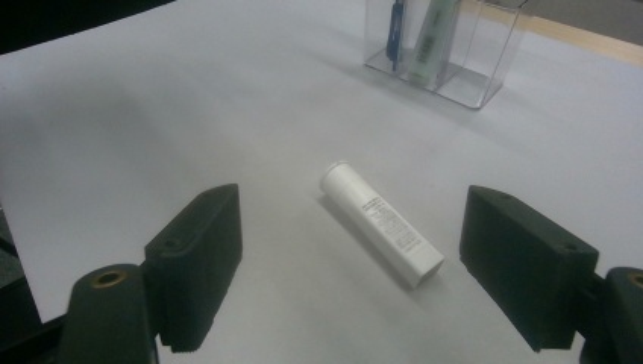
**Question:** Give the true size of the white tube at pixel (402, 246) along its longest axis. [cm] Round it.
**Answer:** 9 cm

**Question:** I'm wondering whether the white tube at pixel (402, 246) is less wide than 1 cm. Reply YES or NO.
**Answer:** NO

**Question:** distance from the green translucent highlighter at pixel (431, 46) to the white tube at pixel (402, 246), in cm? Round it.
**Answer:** 18 cm

